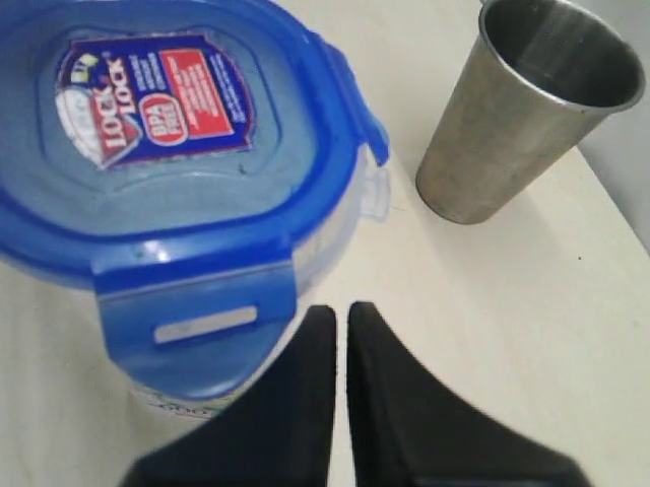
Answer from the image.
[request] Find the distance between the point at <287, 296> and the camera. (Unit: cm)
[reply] Approx. 9.1 centimetres.
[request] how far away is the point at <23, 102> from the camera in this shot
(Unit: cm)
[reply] Approx. 9.4 centimetres.
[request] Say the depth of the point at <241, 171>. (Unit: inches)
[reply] Approx. 3.8 inches.
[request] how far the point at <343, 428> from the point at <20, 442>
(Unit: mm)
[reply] Approx. 141 millimetres.
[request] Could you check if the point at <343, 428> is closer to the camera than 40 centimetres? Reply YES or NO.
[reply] YES.
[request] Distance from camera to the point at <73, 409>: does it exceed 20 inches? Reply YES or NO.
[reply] NO.
